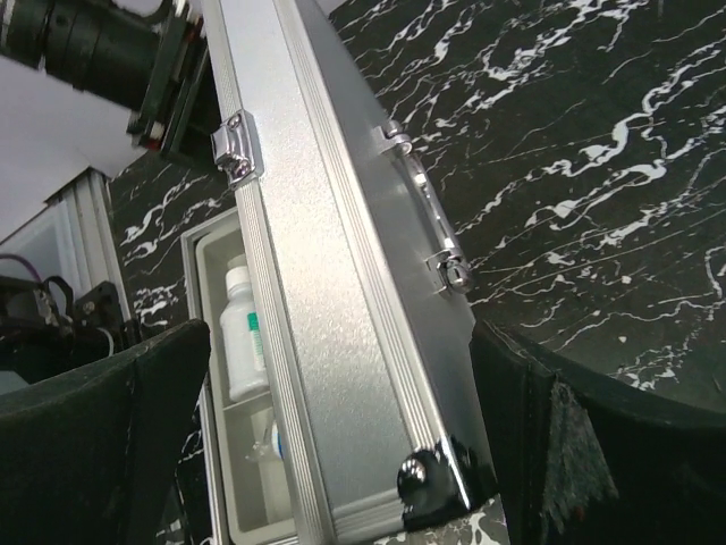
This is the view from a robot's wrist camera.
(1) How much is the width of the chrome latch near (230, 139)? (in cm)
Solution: 1.4 cm.
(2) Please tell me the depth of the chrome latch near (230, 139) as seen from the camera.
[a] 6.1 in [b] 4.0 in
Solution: a
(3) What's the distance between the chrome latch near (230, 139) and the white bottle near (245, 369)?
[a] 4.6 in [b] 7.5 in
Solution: b
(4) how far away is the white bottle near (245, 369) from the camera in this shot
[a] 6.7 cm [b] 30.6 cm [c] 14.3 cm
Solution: b
